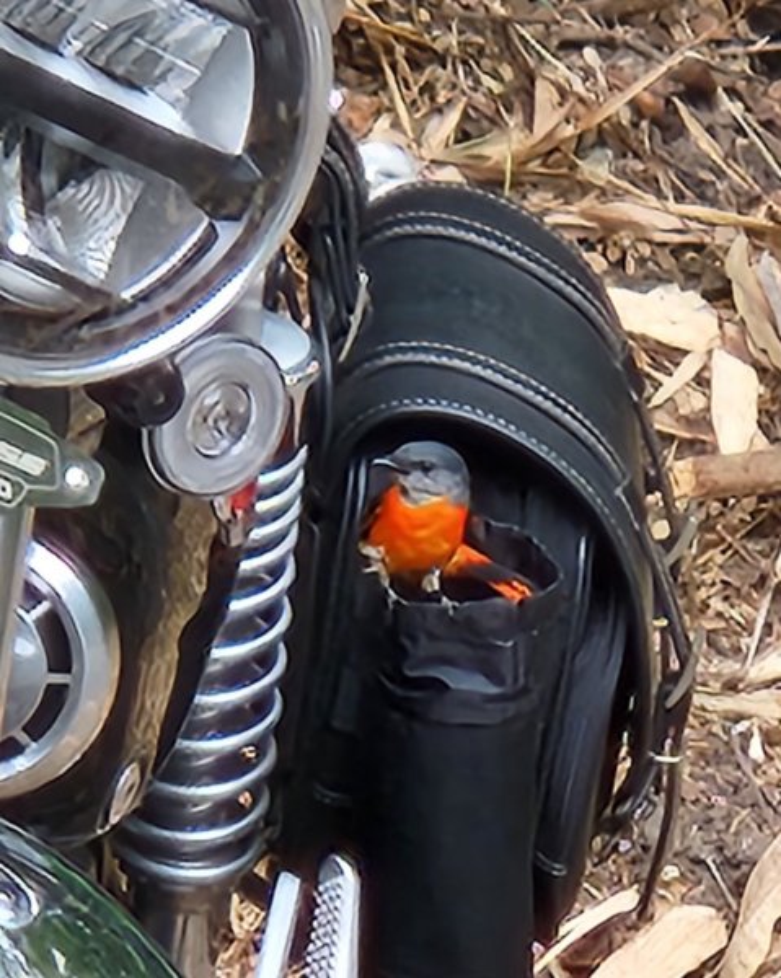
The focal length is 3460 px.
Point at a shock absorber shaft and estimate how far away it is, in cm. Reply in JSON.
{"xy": [220, 744], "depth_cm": 202.6}
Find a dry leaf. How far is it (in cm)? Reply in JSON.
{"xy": [669, 317], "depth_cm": 317.8}
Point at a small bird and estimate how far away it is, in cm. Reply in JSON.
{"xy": [429, 524], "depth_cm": 208.3}
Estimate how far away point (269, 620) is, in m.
2.026
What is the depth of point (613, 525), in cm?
215.5
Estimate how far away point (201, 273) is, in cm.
170.5
